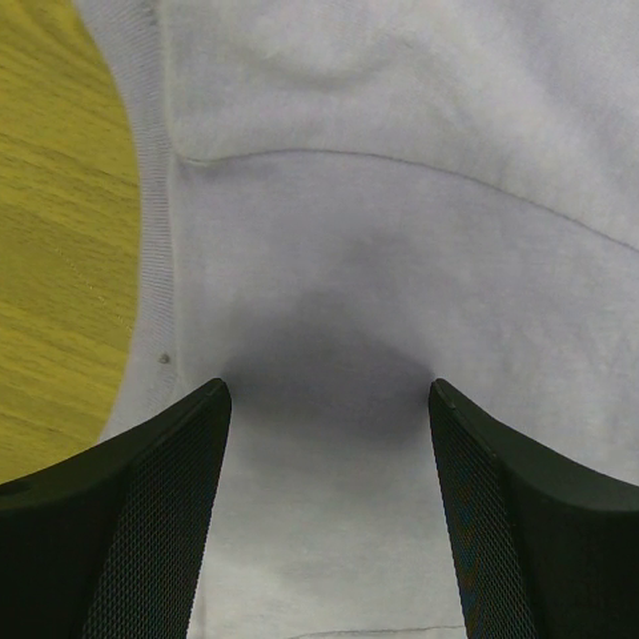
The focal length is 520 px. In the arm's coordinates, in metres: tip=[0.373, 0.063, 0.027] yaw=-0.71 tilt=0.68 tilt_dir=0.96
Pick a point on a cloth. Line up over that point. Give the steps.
Cloth: pixel (506, 199)
Going straight down, the gripper lands at: (330, 379)
Gap right in the image ≈ 0.049 m
Gap up in the image ≈ 0.054 m
Image right, in the arm's axes = (cos(yaw), sin(yaw)) = (cos(-0.71), sin(-0.71)) = (0.758, -0.652)
Image up, in the arm's axes = (-sin(yaw), cos(yaw)) = (0.652, 0.758)
Move = gap right * image right + gap up * image up = 0.049 * (0.758, -0.652) + 0.054 * (0.652, 0.758) = (0.072, 0.009) m
New position = tip + move = (0.373, 0.063) + (0.072, 0.009) = (0.445, 0.072) m
Length of the move = sqrt(0.072^2 + 0.009^2) = 0.073 m
Lined up before the move (within 0.02 m)? 0.073 >= 0.02, so no
